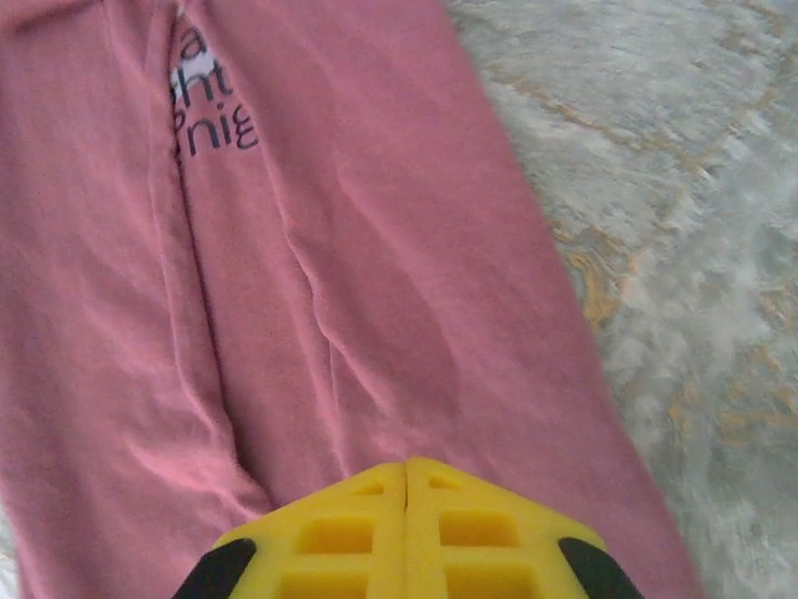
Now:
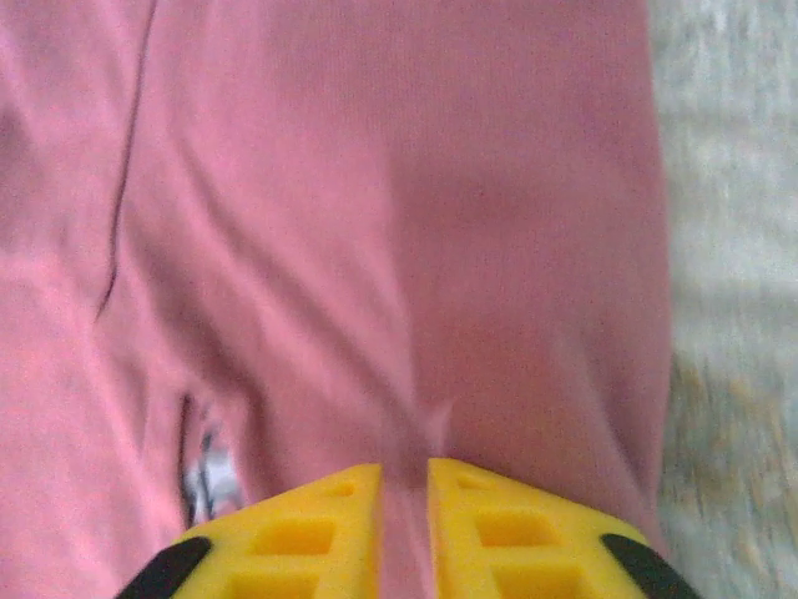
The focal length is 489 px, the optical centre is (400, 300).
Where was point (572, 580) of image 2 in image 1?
on the gripper
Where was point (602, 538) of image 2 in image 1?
on the gripper
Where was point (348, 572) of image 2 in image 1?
on the gripper
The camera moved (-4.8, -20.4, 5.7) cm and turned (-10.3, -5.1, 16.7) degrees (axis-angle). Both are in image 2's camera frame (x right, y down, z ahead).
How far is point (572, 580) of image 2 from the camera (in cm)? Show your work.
Match in image 1: it moves with the camera, so can't triangulate
Depth by eye ≈ 5.9 cm
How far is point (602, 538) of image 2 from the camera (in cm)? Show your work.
Match in image 1: it moves with the camera, so can't triangulate
Depth by eye ≈ 6.2 cm
